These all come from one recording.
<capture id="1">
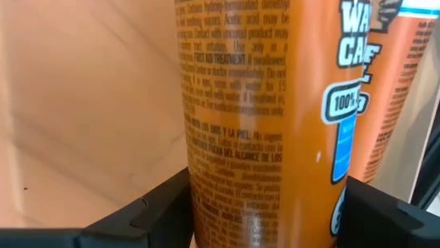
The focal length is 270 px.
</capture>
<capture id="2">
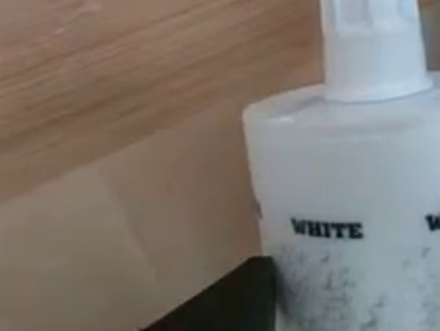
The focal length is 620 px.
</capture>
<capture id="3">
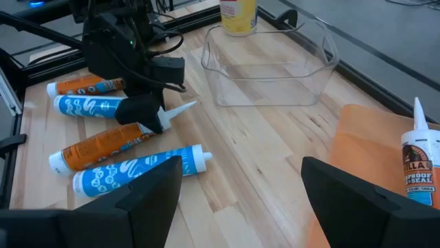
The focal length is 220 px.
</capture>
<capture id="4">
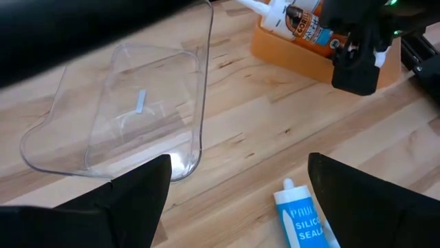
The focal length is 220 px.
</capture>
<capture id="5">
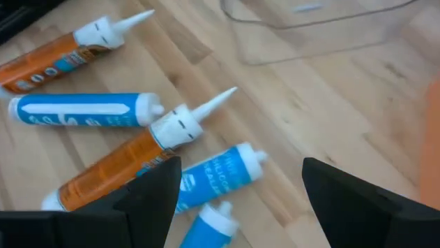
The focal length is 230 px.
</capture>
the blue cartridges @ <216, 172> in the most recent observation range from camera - 263 mm
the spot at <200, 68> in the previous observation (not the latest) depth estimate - 391 mm
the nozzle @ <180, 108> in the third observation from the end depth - 485 mm
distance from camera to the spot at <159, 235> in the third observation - 79 mm
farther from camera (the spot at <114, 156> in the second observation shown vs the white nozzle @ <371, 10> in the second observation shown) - the spot at <114, 156> in the second observation shown
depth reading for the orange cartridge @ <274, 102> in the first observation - 58 mm
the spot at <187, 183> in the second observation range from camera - 133 mm
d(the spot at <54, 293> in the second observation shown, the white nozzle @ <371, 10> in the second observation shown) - 84 mm
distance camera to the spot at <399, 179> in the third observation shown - 357 mm
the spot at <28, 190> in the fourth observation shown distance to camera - 284 mm
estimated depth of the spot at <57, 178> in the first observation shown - 124 mm
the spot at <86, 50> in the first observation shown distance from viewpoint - 117 mm
